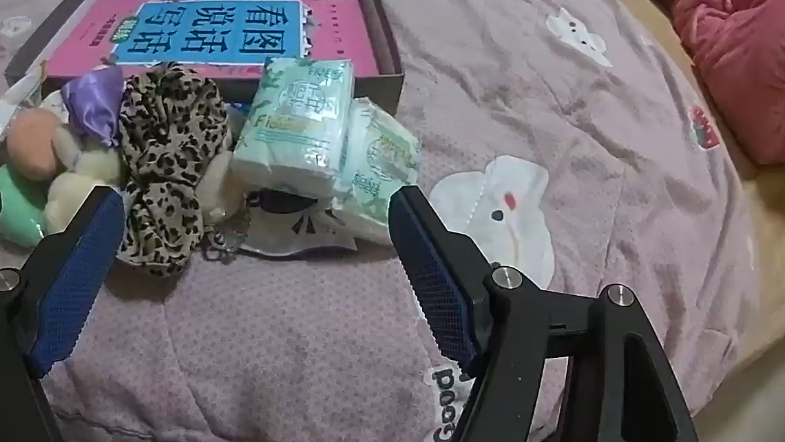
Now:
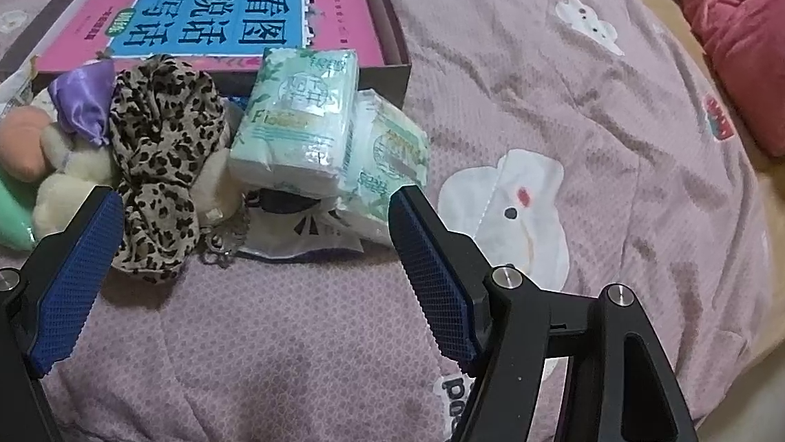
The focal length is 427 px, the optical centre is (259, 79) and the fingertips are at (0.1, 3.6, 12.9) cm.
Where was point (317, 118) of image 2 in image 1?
[315, 123]
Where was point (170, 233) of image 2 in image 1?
[176, 229]
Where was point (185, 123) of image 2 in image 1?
[191, 126]
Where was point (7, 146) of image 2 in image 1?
[18, 146]
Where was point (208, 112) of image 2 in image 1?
[212, 116]
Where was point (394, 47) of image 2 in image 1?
[388, 58]
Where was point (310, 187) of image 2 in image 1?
[308, 187]
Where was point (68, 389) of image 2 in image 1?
[73, 380]
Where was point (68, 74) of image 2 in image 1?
[79, 78]
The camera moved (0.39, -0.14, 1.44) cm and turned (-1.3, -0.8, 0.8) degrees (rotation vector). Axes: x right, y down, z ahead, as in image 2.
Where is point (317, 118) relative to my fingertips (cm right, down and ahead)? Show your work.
Match in image 1: (315, 123)
Lens distortion: small
Corrected for the turn = (315, 123) rotated by (1.3, 0.8, -0.8) degrees = (321, 112)
Parallax in y = 112 - 118 = -6 px, too small to triangulate
Depth by eye: about 19.9 cm
Right of the camera = (x - centre x) * depth / focal length = (317 - 259) * 19.9 / 427 = 2.7 cm
Down from the camera = (y - centre y) * depth / focal length = (118 - 79) * 19.9 / 427 = 1.8 cm
Offset = (right, down, depth) - fingertips = (2.7, 1.8, 19.9) - (0.1, 3.6, 12.9) = (2.6, -1.8, 7.0) cm
Between the fingers? no
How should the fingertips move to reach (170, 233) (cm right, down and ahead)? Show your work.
Match in image 1: (176, 229)
Lens distortion: small
Corrected for the turn = (176, 229) rotated by (1.3, 0.8, -0.8) degrees = (185, 219)
Parallax in x = 185 - 170 = 15 px
Pixels from centre = 185 - 259 = -74 px
Depth = (focal length * move right - pixels from centre * move ahead) / parallax = (427 * 0.39 - (-74) * 1.44) / 15 = (166.53 - (-106.56)) / 15 = 273.09 / 15 = 18.2 cm
Right of the camera: about -4.1 cm
Down from the camera: about 7.0 cm
Offset = (right, down, depth) - fingertips = (-4.1, 7.0, 18.2) - (0.1, 3.6, 12.9) = (-4.2, 3.4, 5.3) cm
Between the fingers? no
